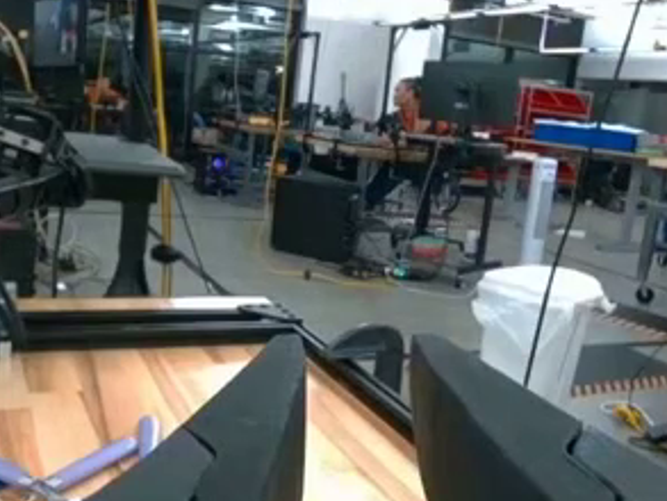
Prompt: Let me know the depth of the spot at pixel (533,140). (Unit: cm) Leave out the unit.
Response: 507.5

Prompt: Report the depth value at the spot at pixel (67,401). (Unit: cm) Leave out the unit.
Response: 61.7

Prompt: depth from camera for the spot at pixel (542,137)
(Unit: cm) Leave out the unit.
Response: 506.0

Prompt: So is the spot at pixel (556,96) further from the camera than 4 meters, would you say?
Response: yes

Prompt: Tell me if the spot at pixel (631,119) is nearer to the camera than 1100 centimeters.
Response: yes

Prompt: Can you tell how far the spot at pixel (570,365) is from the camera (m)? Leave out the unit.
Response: 2.491

